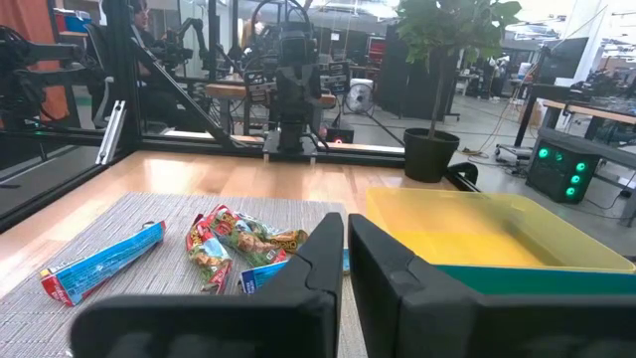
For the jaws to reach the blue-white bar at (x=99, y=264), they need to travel 23 cm left, 14 cm down and 17 cm forward.
